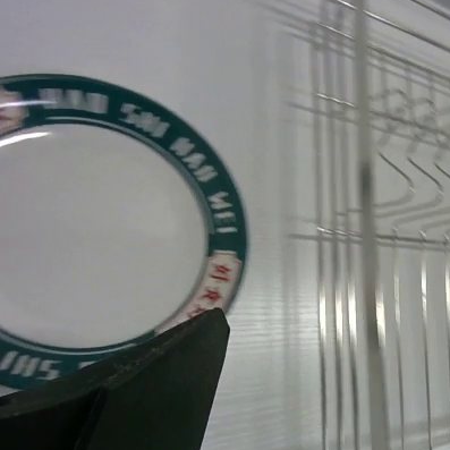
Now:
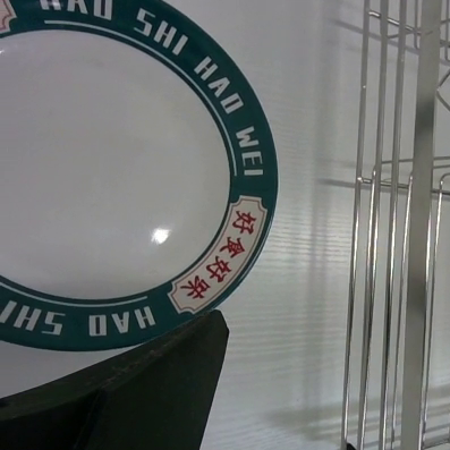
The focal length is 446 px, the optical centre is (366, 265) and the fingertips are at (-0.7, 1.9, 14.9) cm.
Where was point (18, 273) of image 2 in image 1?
[18, 326]
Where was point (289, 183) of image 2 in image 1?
[260, 239]
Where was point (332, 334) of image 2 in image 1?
[307, 375]
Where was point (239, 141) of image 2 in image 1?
[213, 204]
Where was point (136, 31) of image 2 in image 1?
[124, 121]
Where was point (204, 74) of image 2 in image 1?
[183, 152]
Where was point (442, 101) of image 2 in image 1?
[384, 160]
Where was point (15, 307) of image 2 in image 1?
[15, 356]
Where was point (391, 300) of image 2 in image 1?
[356, 339]
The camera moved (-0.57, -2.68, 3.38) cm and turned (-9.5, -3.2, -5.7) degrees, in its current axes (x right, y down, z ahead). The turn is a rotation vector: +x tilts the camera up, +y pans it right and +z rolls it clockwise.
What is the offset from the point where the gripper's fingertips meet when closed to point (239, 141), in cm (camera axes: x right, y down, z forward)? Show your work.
In image 1: (213, 204)
Lens distortion: small
Corrected for the turn = (213, 204) rotated by (9.5, 3.2, 5.7) degrees = (246, 114)
Parallax in y = 114 − 141 = -27 px
Pixels from centre = 114 − 265 = -151 px
Depth = (focal length × move down − pixels from centre × move ahead) / parallax = (446 × (-2.68) − (-151) × 3.38) / (-27) = (-1195.28 − (-510.38)) / (-27) = -684.9 / (-27) = 25.4 cm
Right of the camera = (x − centre x) × depth / focal length = (239 − 366) × 25.4 / 446 = -7.2 cm
Down from the camera = (y − centre y) × depth / focal length = (141 − 265) × 25.4 / 446 = -7.1 cm
From the fingertips = (right, down, depth) − fingertips = (-7.2, -7.1, 25.4) − (-0.7, 1.9, 14.9) = (-6.5, -9.0, 10.5) cm
Between the fingers? no
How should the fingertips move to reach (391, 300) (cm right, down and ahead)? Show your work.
In image 1: (356, 339)
Lens distortion: small
Corrected for the turn = (356, 339) rotated by (9.5, 3.2, 5.7) degrees = (377, 264)
Parallax in y = 264 − 300 = -36 px
Pixels from centre = 264 − 265 = -1 px
Depth = (focal length × move down − pixels from centre × move ahead) / parallax = (446 × (-2.68) − (-1) × 3.38) / (-36) = (-1195.28 − (-3.38)) / (-36) = -1191.9 / (-36) = 33.1 cm
Right of the camera = (x − centre x) × depth / focal length = (391 − 366) × 33.1 / 446 = 1.9 cm
Down from the camera = (y − centre y) × depth / focal length = (300 − 265) × 33.1 / 446 = 2.6 cm
From the fingertips = (right, down, depth) − fingertips = (1.9, 2.6, 33.1) − (-0.7, 1.9, 14.9) = (2.6, 0.7, 18.2) cm
Between the fingers? no
